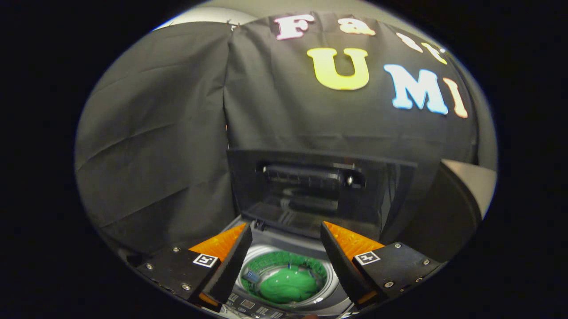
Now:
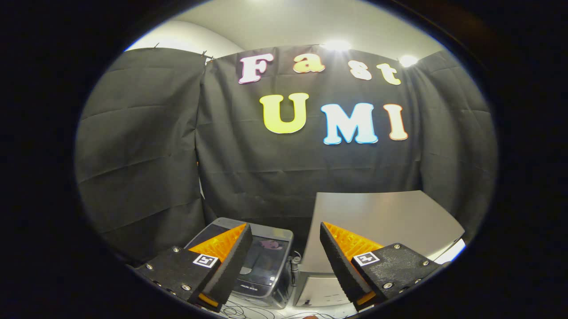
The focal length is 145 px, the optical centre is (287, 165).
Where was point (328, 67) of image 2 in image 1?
[378, 32]
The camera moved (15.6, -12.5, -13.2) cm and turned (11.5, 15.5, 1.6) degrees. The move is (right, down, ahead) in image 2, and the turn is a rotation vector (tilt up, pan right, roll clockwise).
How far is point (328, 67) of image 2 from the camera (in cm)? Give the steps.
Same point in image 1: (378, 32)
Lens distortion: too large to triangulate
Estimated depth ≈ 74.1 cm
